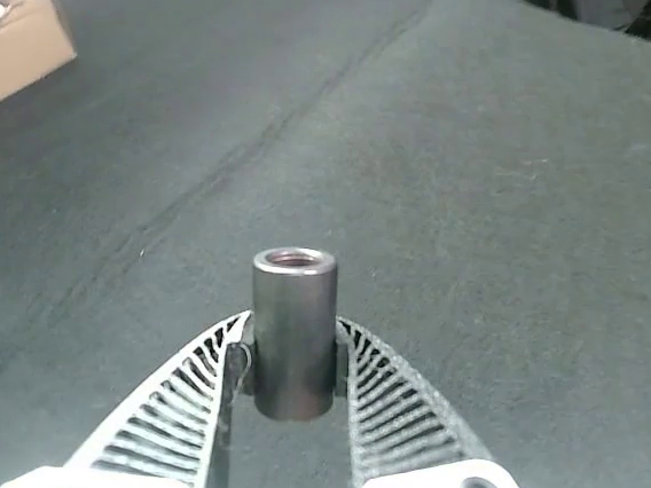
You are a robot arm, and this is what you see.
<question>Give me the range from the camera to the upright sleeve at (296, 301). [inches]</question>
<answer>The upright sleeve at (296, 301) is at a depth of 4.5 in.</answer>
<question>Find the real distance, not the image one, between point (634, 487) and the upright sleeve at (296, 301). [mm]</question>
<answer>From point (634, 487) to the upright sleeve at (296, 301) it is 178 mm.</answer>
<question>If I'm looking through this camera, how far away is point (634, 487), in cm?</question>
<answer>Relative to the camera, point (634, 487) sits at a depth of 20.8 cm.</answer>
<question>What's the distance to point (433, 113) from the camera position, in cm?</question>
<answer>The camera is separated from point (433, 113) by 35.5 cm.</answer>
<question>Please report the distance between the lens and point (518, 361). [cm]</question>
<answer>From the lens, point (518, 361) is about 24.3 cm away.</answer>
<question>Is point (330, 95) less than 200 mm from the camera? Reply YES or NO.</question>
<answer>NO.</answer>
